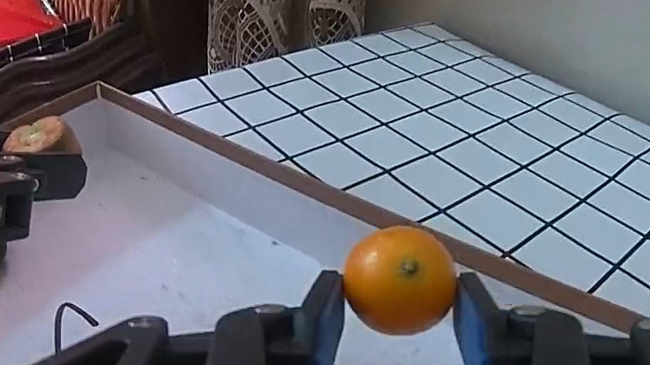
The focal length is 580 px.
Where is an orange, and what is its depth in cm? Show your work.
Position in the image: (398, 274)
Opposite edges: (343, 280), (456, 280)
Apparent size = 456 - 343 = 113 px
True size ~ 2.7 cm
Depth = focal length * true size / apparent size = 580 * 2.7 / 113 = 13.9 cm
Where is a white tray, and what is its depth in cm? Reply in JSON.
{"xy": [183, 226], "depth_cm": 28.3}
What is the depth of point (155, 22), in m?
0.71
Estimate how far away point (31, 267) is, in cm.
24.0
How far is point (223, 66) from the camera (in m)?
0.68
